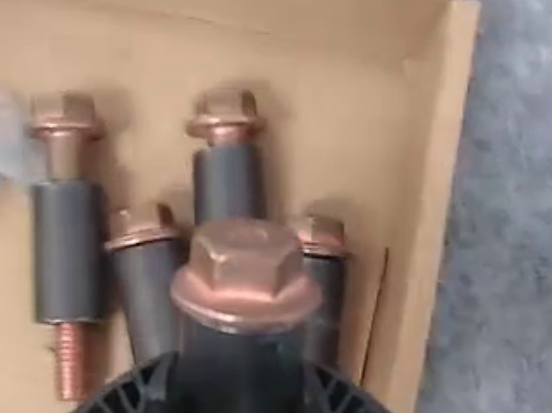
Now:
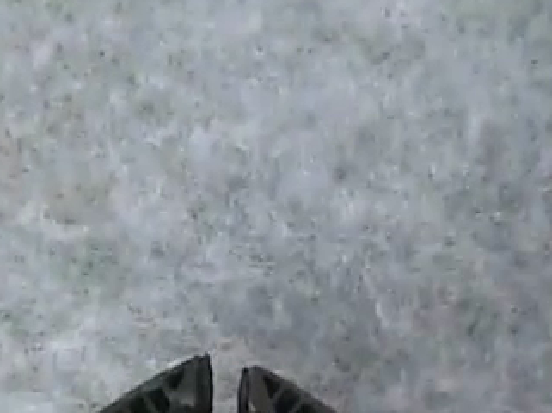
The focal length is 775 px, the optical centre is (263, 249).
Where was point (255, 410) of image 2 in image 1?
on the gripper
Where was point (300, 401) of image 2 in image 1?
on the gripper
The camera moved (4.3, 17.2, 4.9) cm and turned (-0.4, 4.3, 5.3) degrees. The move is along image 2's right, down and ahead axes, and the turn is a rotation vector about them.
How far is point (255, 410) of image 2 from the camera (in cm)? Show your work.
Match in image 1: it moves with the camera, so can't triangulate
Depth by eye: about 11.7 cm
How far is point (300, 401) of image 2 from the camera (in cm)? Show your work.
Match in image 1: it moves with the camera, so can't triangulate
Depth by eye: about 11.9 cm
